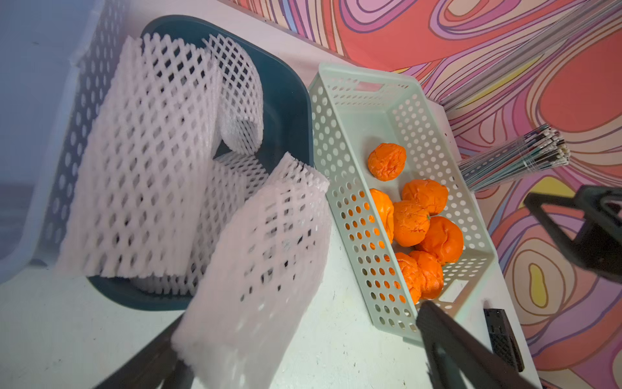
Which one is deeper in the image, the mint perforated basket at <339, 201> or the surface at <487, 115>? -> the surface at <487, 115>
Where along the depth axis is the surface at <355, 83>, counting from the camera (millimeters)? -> 328 mm
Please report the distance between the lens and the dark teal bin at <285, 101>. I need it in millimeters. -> 287 mm
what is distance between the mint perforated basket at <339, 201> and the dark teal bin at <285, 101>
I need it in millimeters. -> 143 mm
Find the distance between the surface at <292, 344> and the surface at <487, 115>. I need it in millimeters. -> 739 mm
